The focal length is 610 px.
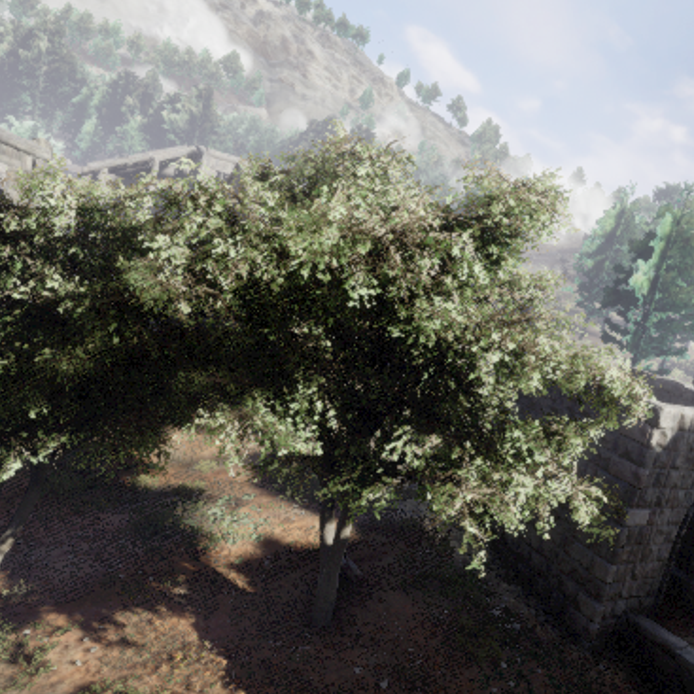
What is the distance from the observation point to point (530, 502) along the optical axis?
7.47m

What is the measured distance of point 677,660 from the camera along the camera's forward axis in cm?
1103

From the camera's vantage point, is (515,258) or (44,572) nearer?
(515,258)

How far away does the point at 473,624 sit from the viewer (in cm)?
1162

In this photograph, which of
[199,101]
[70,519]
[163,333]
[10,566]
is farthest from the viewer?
[199,101]

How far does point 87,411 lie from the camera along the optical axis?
10097 mm

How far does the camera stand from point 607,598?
11705 millimetres

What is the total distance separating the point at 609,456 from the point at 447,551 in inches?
172

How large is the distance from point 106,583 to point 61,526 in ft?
11.0

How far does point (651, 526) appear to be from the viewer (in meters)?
11.7

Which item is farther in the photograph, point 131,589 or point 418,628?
point 131,589

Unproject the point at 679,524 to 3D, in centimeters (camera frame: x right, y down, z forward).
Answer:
(725, 388, 1219)

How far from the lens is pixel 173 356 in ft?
33.5

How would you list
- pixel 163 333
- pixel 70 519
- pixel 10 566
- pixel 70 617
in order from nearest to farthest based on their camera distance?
pixel 163 333 → pixel 70 617 → pixel 10 566 → pixel 70 519

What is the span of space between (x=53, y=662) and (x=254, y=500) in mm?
6291

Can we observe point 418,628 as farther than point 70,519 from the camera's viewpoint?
No

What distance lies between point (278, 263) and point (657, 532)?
9520mm

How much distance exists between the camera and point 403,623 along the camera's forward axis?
37.0 ft

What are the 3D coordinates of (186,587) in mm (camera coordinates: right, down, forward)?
(-2912, 4544, 12130)

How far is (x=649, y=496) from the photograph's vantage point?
11464 mm

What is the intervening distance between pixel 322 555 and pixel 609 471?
5.92 meters

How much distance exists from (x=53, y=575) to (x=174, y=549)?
2101mm

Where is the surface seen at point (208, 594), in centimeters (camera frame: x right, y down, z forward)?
(-246, 463, 1192)
